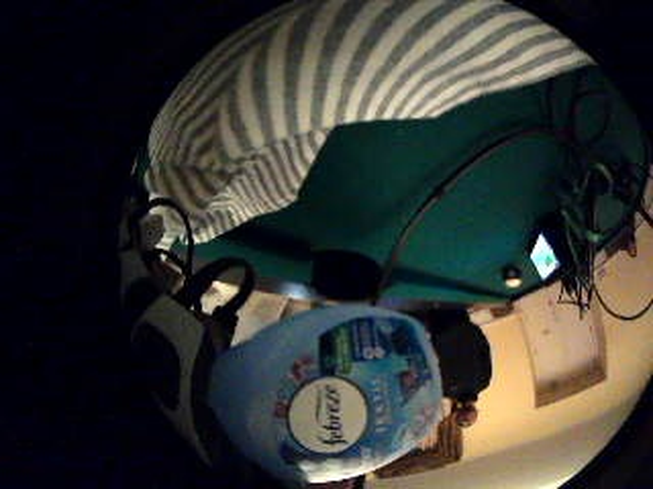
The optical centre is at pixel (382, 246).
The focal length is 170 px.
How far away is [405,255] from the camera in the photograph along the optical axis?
0.253 metres

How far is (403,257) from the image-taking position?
25.8 centimetres

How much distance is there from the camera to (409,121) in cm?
10.5
